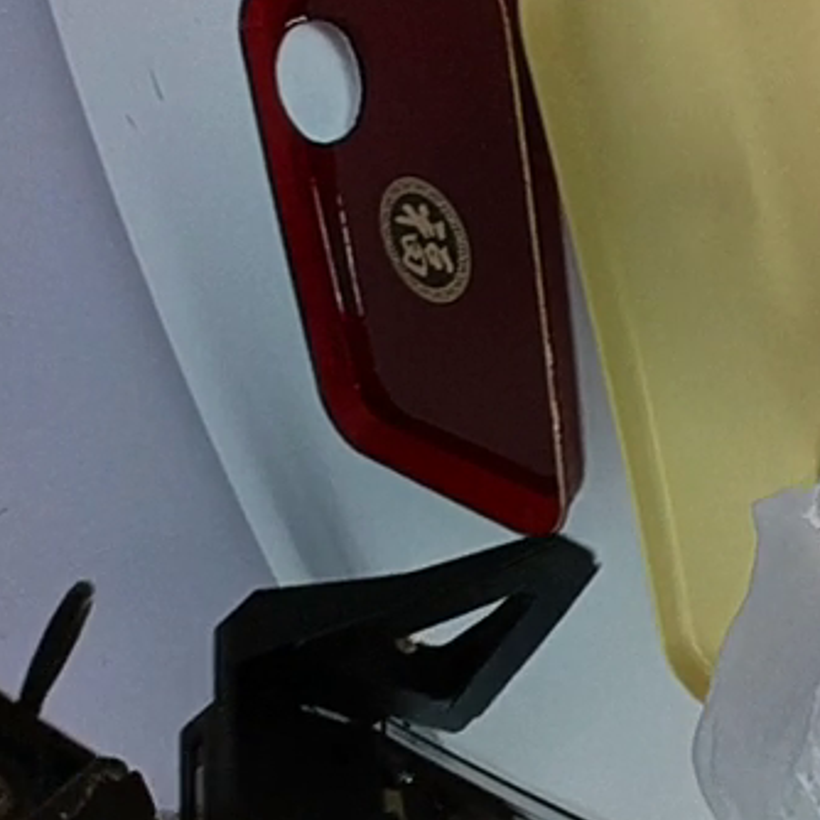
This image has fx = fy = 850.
Q1. Looking at the photo, should the gripper move up or down to decrease its distance from the yellow board at pixel x=784, y=42?
A1. up

Q2. In the frame, are the jaws right or left of the yellow board at pixel x=784, y=42?
A2. left

Q3. which way does the yellow board at pixel x=784, y=42 need to move to get to the red tray at pixel x=418, y=222? left or right?
A3. left

Q4. What depth direction, closer to the camera or farther from it, takes the yellow board at pixel x=784, y=42 to the red tray at pixel x=418, y=222?
A4. farther

Q5. With respect to the image's vertical axis, is the red tray at pixel x=418, y=222 displaced down or up from the yellow board at pixel x=784, y=42?
A5. down

